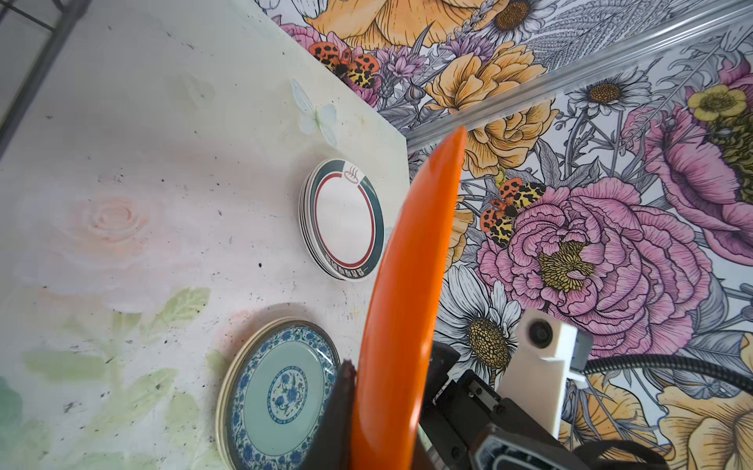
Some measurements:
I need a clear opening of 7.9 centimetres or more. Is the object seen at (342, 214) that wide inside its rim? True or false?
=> true
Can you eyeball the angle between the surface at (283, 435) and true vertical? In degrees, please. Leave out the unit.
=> 83
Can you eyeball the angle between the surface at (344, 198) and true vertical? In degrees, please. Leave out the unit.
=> 87
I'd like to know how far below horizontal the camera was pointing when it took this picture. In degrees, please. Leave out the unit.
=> 34
